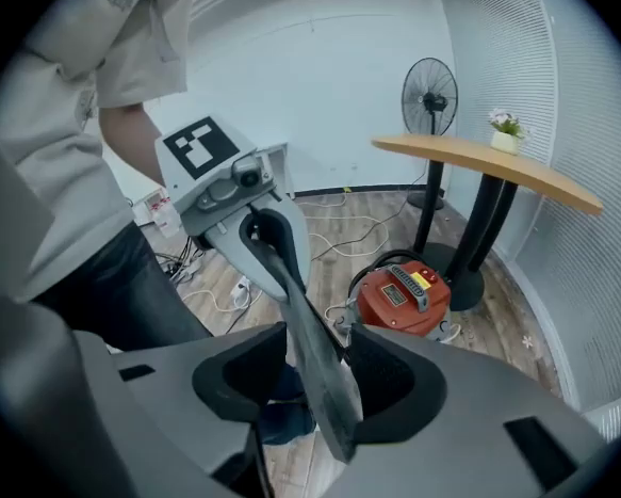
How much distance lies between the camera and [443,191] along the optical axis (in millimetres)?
1529

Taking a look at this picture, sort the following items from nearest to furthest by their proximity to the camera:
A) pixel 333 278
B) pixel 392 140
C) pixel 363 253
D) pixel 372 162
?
pixel 392 140 → pixel 333 278 → pixel 363 253 → pixel 372 162

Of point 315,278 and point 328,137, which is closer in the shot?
point 315,278

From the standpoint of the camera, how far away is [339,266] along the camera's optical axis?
107.2 cm

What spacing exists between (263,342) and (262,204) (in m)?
0.127

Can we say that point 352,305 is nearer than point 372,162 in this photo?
Yes

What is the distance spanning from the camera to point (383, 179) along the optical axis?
6.089 ft

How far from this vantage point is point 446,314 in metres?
0.369

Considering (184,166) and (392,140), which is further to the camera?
(392,140)

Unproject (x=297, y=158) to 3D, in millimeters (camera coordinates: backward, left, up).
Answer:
(-1861, 170, 1143)

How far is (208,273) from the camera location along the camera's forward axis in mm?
1236

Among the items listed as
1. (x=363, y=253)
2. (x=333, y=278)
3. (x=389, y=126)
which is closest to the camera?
(x=333, y=278)

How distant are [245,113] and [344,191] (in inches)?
64.20

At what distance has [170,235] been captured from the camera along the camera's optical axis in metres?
1.876

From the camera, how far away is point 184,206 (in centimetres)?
11.8

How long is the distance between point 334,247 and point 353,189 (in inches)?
45.84

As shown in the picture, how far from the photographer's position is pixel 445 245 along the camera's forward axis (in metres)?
0.983

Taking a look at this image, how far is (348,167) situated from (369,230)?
3.321ft

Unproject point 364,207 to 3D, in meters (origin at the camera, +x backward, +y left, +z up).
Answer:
(-1.654, -0.590, 0.453)

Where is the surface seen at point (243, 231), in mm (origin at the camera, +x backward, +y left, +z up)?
(-145, 63, 16)

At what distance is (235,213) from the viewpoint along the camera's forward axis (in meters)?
0.146

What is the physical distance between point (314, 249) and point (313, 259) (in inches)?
4.78

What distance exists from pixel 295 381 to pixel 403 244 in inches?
43.74
